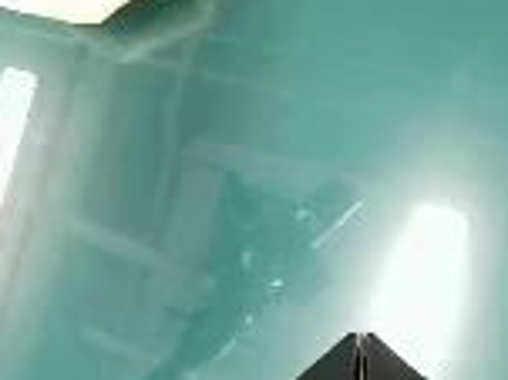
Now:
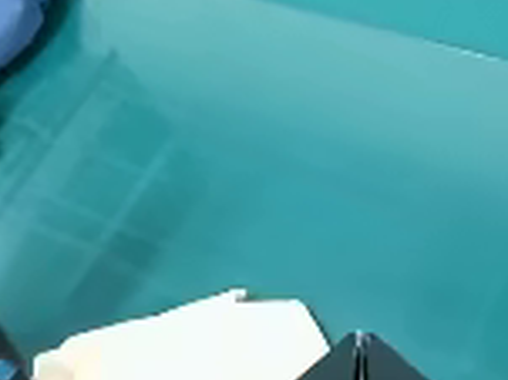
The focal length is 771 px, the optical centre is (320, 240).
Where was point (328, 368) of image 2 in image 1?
on the gripper
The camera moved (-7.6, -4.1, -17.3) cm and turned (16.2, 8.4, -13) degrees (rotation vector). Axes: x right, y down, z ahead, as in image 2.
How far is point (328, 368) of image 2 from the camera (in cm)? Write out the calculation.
Same point in image 1: it moves with the camera, so can't triangulate
Depth by eye ≈ 14.6 cm
